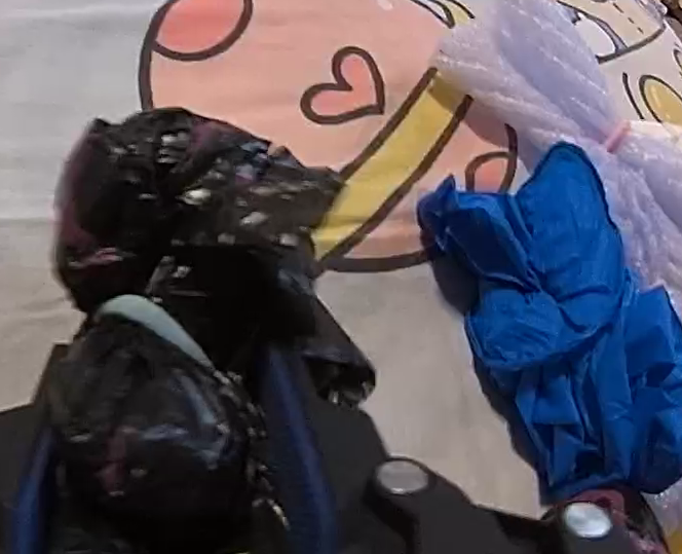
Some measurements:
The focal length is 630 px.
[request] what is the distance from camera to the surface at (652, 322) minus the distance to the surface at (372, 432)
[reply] approximately 5.8 cm
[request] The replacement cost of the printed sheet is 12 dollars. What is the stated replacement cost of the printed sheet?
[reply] The stated replacement cost is 12 dollars.
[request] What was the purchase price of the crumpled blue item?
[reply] The photo cannot show this.
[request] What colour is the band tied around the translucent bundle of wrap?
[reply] The band is pink.
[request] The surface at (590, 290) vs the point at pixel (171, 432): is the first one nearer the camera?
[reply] no
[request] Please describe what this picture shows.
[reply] The picture shows a gripper in the foreground with crumpled, shiny black plastic, alongside a folded blue item and a translucent bundle of wrap, on a pale surface printed with cartoon designs.
